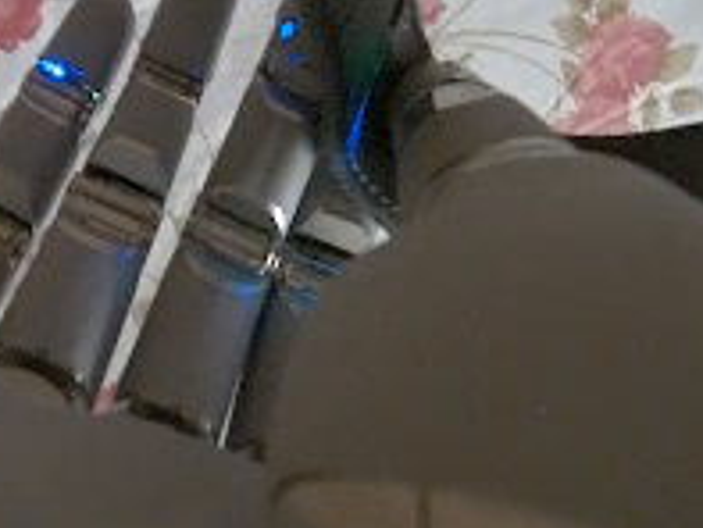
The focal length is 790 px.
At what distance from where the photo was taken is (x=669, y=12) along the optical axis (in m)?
0.470

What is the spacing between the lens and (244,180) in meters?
0.120

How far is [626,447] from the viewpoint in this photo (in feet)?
0.186

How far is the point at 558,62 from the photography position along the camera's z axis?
0.456 m

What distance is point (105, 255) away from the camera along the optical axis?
108mm

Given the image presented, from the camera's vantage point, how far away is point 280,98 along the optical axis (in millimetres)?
125

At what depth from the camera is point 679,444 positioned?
0.057 metres

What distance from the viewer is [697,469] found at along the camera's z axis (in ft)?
0.186
